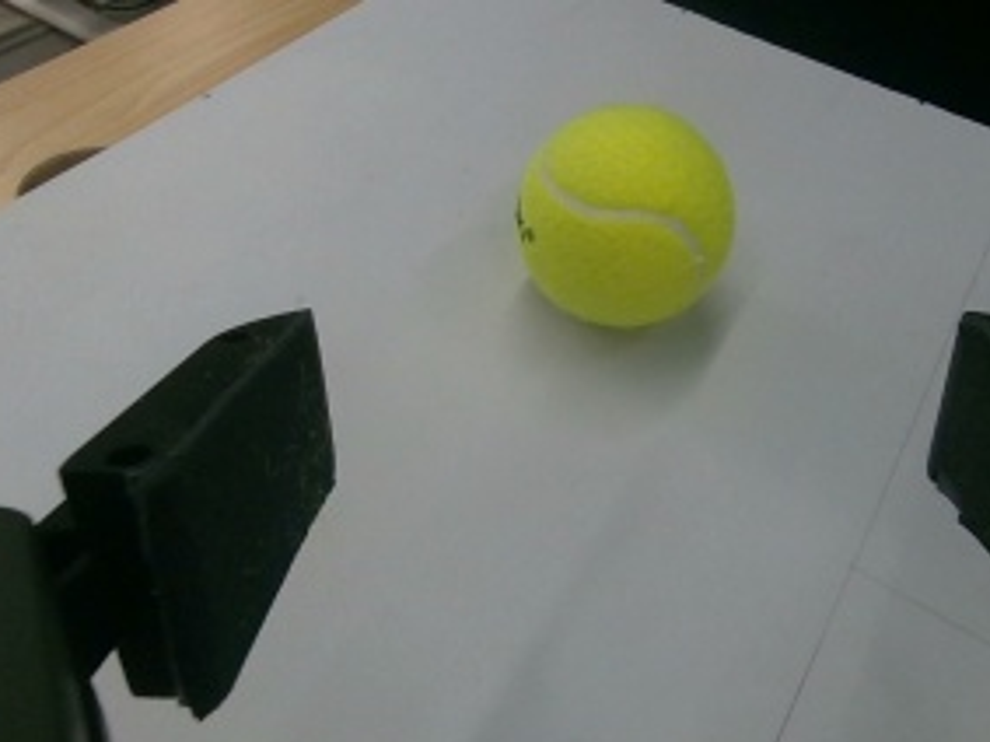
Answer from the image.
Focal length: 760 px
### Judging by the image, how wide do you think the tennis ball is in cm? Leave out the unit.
6.1

